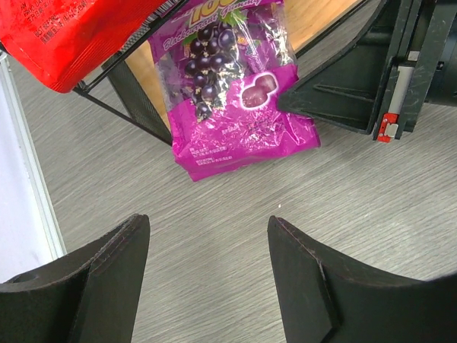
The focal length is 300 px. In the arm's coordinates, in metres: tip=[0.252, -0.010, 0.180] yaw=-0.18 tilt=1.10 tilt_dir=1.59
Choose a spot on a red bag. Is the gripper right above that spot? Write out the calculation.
Red bag: at (62, 31)
Where the gripper would land: (268, 230)
Error right in the image ≈ -0.061 m
Error up in the image ≈ 0.093 m
Image right, in the arm's axes = (cos(yaw), sin(yaw)) = (cos(-0.18), sin(-0.18)) = (0.984, -0.179)
Image up, in the arm's axes = (-sin(yaw), cos(yaw)) = (0.179, 0.984)
Move = error right × image right + error up × image up = -0.061 × (0.984, -0.179) + 0.093 × (0.179, 0.984) = (-0.043, 0.102) m
Target = tip + move = (0.252, -0.010) + (-0.043, 0.102) = (0.209, 0.092) m
Distance to move = √((-0.043)² + 0.102²) = 0.111 m
Lined up (within 0.02 m)? 0.111 ≥ 0.02, so no
